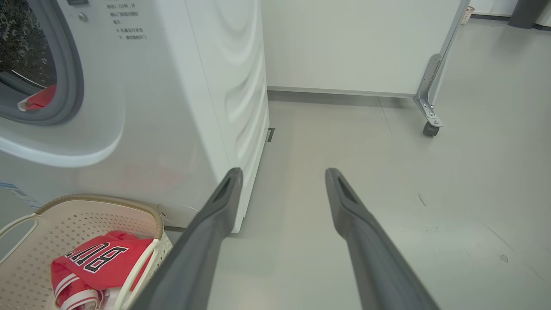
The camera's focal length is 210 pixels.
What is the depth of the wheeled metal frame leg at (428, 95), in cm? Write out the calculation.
True size ≈ 24.9 cm
Opposite edges: (428, 64), (428, 135)
Size in the image = 135 − 64 = 71 px
Distance from the camera = focal length × true size ÷ size in the image = 210 × 24.9 ÷ 71 = 73.6 cm
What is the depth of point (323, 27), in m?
0.684
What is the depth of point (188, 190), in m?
0.362
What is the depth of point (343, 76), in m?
0.784
